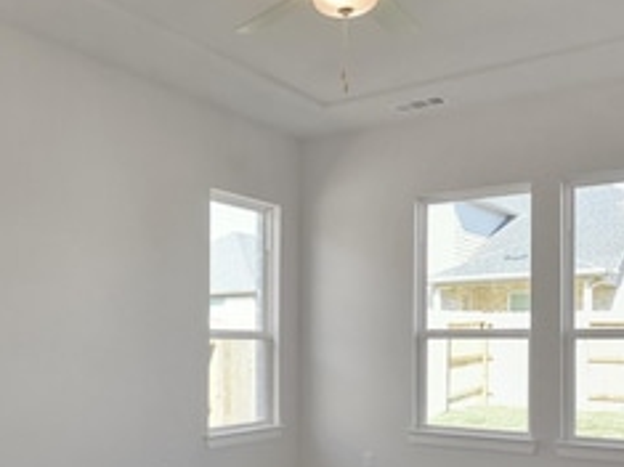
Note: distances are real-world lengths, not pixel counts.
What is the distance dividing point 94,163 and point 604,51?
2939 mm

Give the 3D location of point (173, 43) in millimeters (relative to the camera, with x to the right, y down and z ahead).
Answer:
(-775, -1017, 4402)

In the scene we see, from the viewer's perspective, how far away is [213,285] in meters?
5.46

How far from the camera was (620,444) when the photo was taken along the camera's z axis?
480 cm

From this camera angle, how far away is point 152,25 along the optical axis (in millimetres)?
4161

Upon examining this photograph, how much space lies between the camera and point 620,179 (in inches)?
200

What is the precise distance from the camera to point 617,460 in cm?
478

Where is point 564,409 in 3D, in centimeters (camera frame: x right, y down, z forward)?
(161, 116, 502)

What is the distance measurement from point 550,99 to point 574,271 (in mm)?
1136

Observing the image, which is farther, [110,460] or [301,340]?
[301,340]

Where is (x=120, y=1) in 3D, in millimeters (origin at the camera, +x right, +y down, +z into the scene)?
(-941, -1101, 3888)

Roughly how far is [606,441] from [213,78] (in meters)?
3.34

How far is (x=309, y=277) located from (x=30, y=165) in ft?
8.63

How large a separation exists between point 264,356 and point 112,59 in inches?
96.7

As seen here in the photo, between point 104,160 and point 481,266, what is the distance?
8.73ft

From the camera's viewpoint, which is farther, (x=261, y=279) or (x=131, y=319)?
(x=261, y=279)

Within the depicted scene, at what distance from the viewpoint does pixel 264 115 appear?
18.9ft

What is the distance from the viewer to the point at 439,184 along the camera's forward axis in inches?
225

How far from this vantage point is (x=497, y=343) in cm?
537

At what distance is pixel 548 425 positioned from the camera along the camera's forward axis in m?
5.05
